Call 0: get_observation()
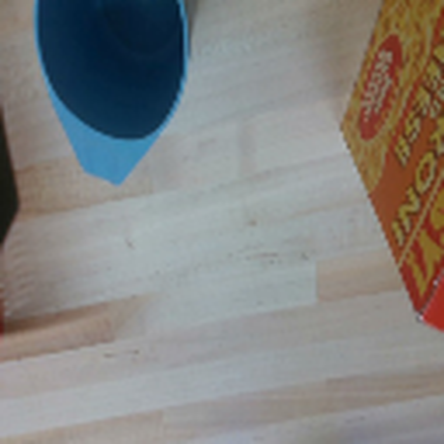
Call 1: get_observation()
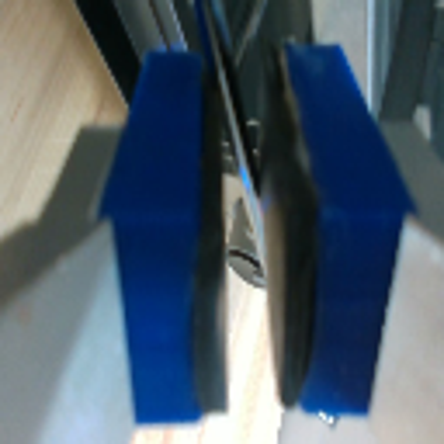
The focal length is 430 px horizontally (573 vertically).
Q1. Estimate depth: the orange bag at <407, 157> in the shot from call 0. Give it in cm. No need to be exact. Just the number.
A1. 24

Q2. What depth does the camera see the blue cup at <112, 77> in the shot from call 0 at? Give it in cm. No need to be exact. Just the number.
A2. 28

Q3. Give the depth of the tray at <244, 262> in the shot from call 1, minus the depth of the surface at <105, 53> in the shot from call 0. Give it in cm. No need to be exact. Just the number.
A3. -6

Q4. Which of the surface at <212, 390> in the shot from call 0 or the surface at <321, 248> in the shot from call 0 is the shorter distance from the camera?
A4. surface at <321, 248> in the shot from call 0

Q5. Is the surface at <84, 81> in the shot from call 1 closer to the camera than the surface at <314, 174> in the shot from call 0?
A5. yes

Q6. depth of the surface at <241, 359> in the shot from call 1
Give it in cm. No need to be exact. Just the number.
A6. 40

